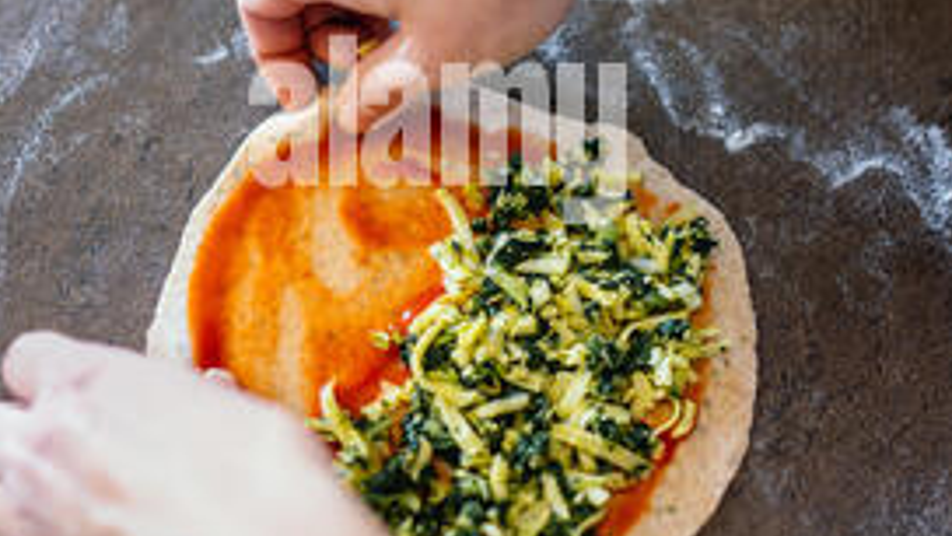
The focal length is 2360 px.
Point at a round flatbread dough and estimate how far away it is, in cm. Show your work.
Location: (673, 485)
Edges: (204, 197), (715, 499)
Size in the image = sqrt((715 - 204)^2 + (499 - 197)^2) = 594 px
Actual size ≈ 19.7 cm
Distance from the camera = focal length * actual size / size in the image = 2360 * 19.7 / 594 = 78.3 cm
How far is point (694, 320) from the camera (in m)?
0.824
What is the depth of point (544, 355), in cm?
79.1
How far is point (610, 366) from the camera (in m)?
0.791
